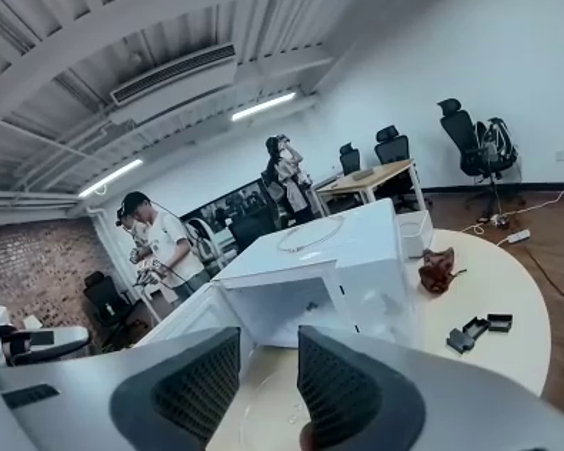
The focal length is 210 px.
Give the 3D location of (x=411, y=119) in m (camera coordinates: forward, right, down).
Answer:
(2.560, 1.802, -1.453)

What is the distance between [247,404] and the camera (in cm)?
41.2

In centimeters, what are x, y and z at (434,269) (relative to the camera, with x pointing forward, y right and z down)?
(48.9, 39.3, 11.2)

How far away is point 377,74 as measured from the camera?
8.510 ft

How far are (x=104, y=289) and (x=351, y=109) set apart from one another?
539.7cm

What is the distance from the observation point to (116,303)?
3.16 meters

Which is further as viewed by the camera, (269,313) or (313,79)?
(313,79)

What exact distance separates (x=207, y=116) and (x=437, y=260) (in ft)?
14.02

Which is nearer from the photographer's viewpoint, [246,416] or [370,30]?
[246,416]

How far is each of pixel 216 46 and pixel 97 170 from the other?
317.5 cm

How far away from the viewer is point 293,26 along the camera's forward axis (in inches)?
88.37

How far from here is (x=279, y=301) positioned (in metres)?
0.69

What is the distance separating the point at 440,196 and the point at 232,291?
3311mm

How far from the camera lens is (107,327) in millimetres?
2943

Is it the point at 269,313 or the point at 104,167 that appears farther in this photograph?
the point at 104,167

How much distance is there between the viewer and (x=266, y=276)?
45.1 cm

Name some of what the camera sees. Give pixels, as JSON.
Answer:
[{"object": "plate", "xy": [270, 427]}]

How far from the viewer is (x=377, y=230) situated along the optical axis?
390 mm
